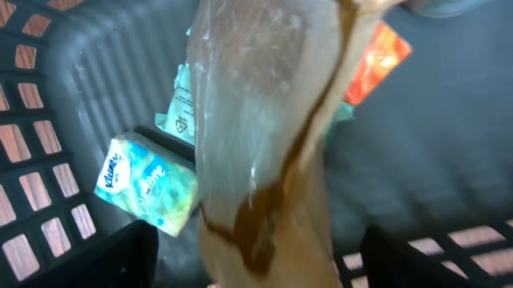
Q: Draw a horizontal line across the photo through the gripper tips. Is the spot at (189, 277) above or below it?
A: below
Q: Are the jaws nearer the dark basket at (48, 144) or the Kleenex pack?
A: the Kleenex pack
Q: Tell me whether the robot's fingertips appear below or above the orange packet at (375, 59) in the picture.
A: below
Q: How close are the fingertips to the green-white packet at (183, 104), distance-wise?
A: 11.6 centimeters
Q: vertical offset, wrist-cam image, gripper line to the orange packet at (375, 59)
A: 5.0 centimeters up
